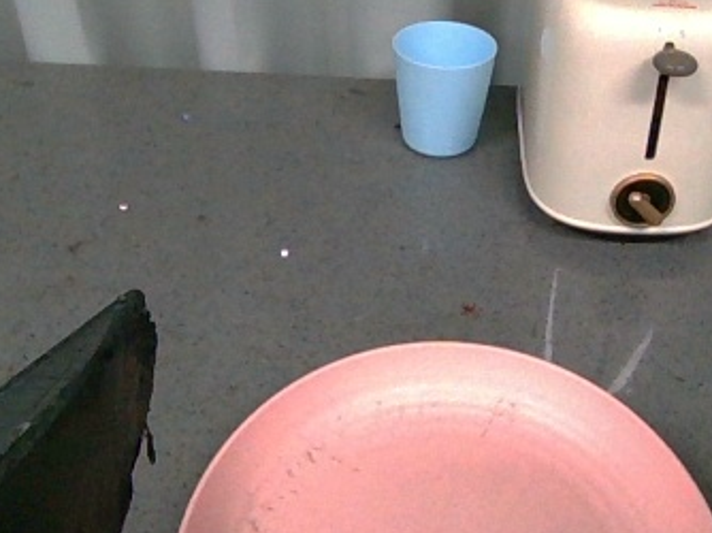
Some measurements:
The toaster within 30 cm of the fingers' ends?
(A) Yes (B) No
B
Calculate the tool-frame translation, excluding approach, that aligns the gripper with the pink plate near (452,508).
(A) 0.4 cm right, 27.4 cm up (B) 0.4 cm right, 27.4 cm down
B
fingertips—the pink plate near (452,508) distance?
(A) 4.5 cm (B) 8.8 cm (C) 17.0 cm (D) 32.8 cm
D
